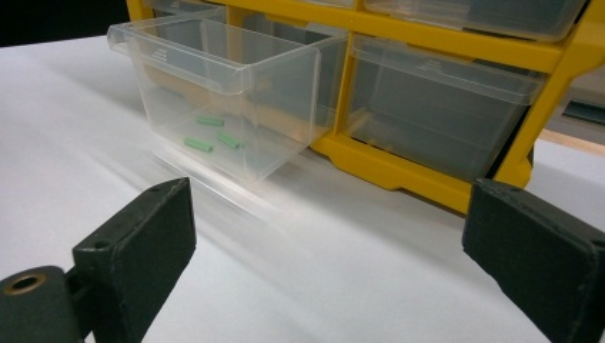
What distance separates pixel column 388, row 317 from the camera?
About 15.9 cm
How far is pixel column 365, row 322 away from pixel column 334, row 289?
About 2.3 cm
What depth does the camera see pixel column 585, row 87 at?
About 104.0 cm
